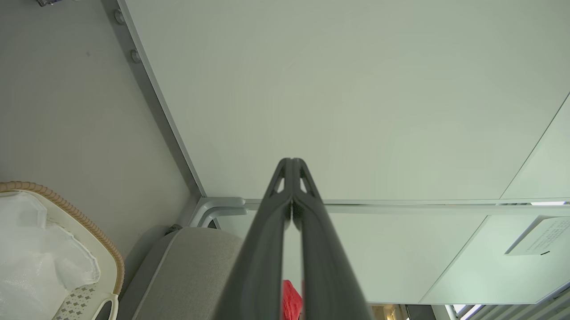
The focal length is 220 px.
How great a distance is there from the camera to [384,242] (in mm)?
981

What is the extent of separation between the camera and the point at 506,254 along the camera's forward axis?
3.018 ft

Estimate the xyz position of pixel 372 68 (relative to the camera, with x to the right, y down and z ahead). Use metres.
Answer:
(0.231, -0.266, 0.564)

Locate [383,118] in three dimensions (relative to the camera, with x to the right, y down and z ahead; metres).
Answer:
(0.293, -0.152, 0.645)

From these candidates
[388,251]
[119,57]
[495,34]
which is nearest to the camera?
[495,34]

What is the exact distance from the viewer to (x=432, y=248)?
0.97 metres

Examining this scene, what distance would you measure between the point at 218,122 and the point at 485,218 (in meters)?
1.09

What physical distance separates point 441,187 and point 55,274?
1.11 metres

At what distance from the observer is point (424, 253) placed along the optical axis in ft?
3.25

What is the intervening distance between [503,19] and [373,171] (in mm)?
514

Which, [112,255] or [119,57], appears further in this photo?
[119,57]

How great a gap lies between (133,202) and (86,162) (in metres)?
0.19

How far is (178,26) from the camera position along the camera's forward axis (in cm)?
53.2

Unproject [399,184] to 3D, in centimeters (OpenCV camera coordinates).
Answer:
(42.4, 6.3, 79.8)

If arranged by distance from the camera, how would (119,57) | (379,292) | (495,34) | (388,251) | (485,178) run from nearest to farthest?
1. (495,34)
2. (119,57)
3. (485,178)
4. (388,251)
5. (379,292)

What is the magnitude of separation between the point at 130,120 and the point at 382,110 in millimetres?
768

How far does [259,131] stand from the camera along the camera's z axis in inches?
27.68

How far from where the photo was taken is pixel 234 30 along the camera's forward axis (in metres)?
0.54

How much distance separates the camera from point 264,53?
0.57 meters

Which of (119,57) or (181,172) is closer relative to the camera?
(119,57)

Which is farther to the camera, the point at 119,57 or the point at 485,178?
the point at 485,178

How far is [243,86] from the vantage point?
619 mm

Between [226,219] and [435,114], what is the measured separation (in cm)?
87.6
